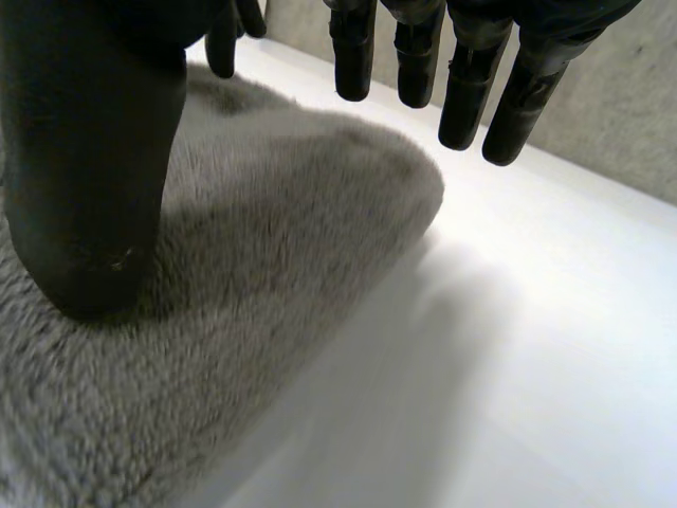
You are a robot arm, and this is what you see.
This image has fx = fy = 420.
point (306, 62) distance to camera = 29.3 in
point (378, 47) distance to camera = 28.7 in
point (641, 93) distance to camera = 20.4 in
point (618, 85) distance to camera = 20.9 in
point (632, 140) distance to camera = 21.2 in
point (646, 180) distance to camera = 21.2 in
